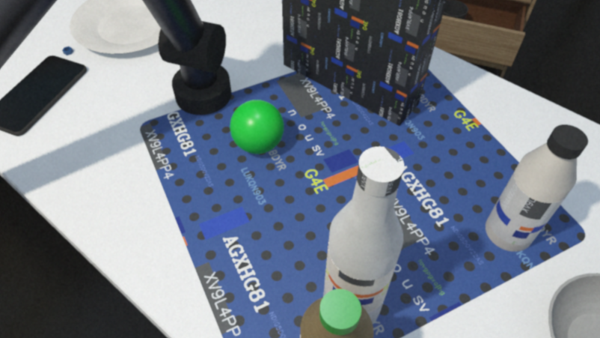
3D dist the bottle @ [367, 232] to the plate @ [114, 22] ... 61.4 centimetres
depth gap the plate @ [114, 22] vs the ball @ [256, 127] ... 20.8 centimetres
distance from the ball @ [256, 127] to the surface at [474, 94] ... 32.4 centimetres
